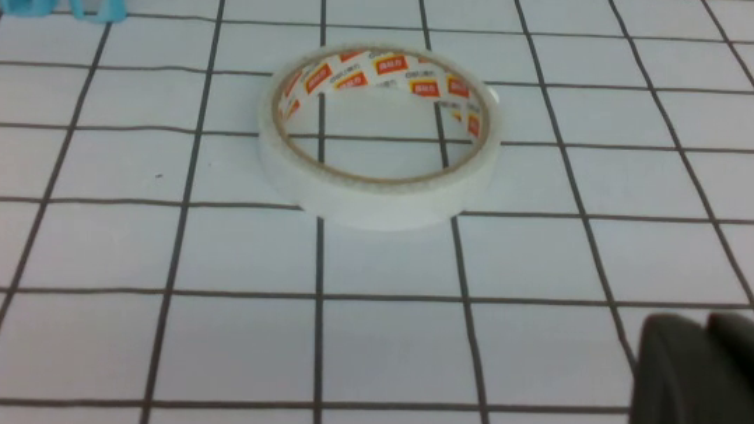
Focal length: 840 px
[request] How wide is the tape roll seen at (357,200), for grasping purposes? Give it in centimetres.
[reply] Around 8.8 cm.
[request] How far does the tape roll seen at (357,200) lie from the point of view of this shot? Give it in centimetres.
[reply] Around 28.8 cm.
